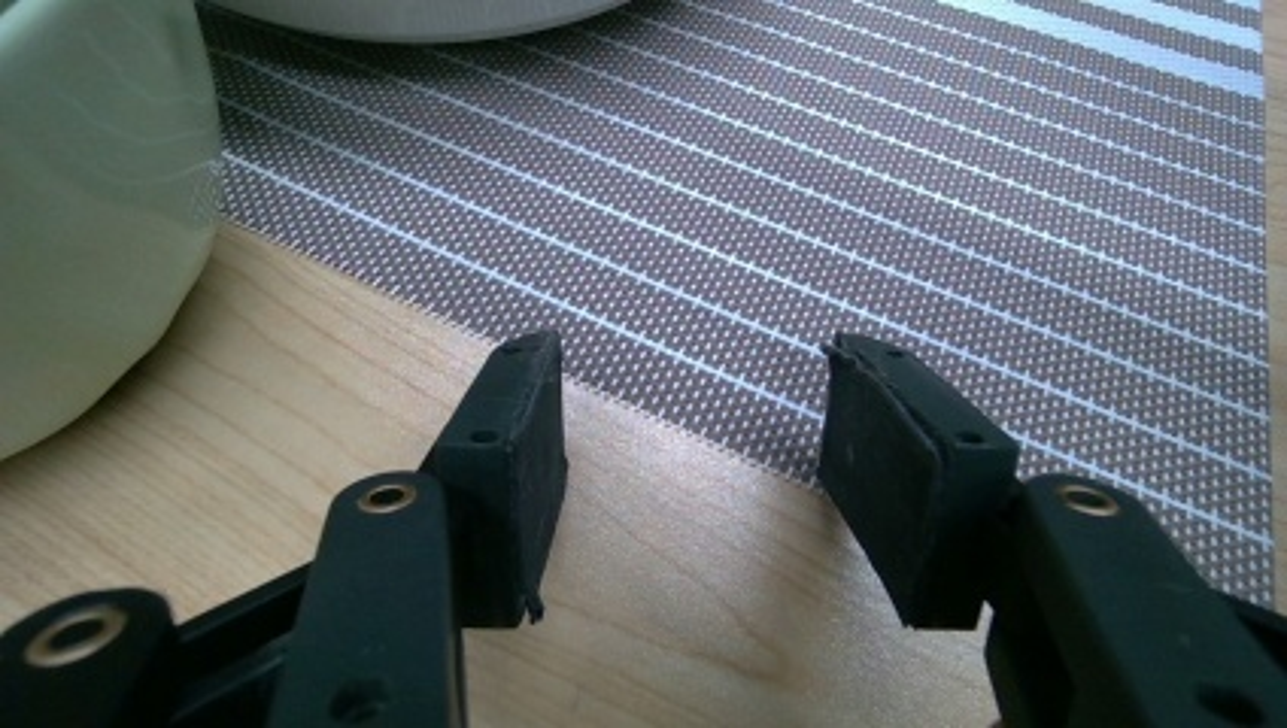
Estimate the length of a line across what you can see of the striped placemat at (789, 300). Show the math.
Physical span ≈ 17.2 cm
Opposite edges: (405, 300), (1264, 300)
Apparent span = 1264 - 405 = 859 px
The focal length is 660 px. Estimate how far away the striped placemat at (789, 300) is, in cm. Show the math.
Distance from the camera = focal length * physical span / apparent span = 660 * 17.2 / 859 = 13.2 cm
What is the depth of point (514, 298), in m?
0.125
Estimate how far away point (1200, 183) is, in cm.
15.1
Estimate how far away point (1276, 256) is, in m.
0.141
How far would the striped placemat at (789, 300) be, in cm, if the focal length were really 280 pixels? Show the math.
Distance from the camera = focal length * physical span / apparent span = 280 * 17.2 / 859 = 5.6 cm
